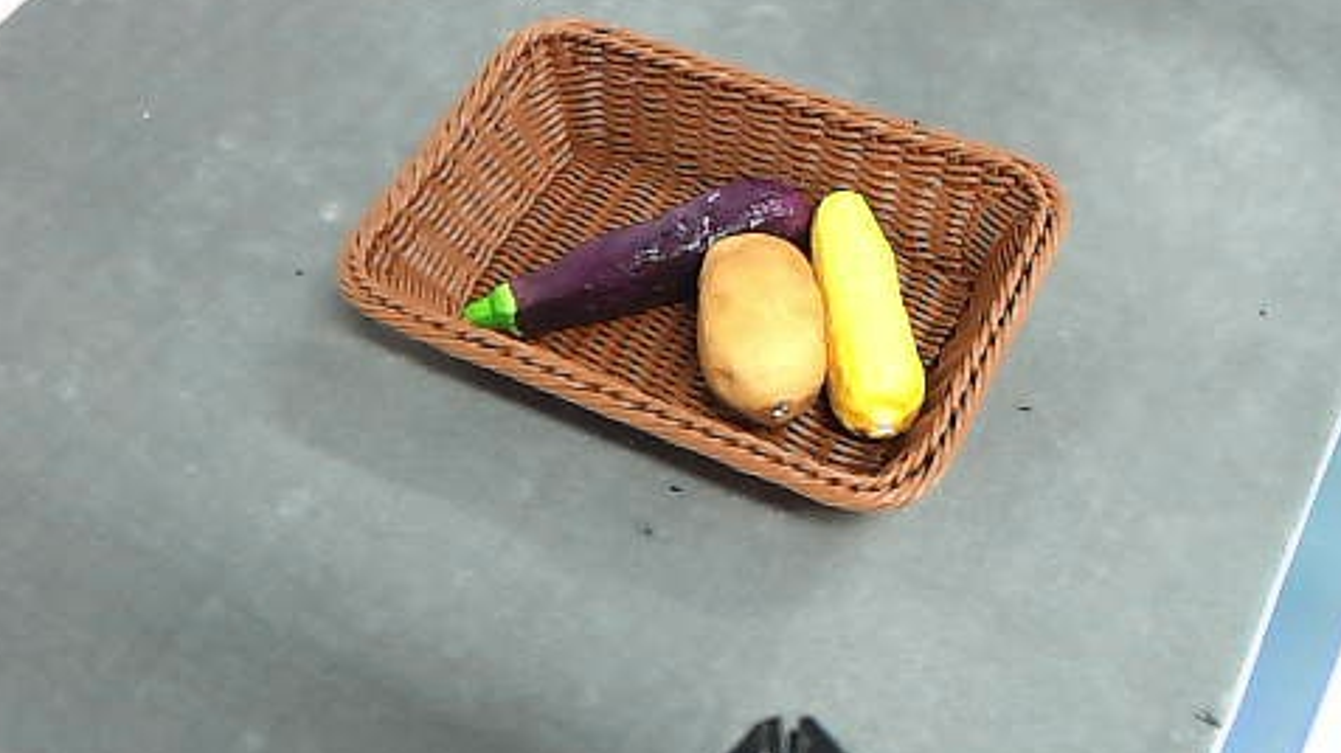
The physical length of the basket located at (591, 127) comes to roughly 28.4 centimetres.
The true width of the tan potato located at (760, 318) is 5.5 centimetres.
The estimated width of the yellow vegetable located at (872, 372) is 3.4 centimetres.
From the viewpoint of this photo, the tan potato located at (760, 318) is 54.4 centimetres away.
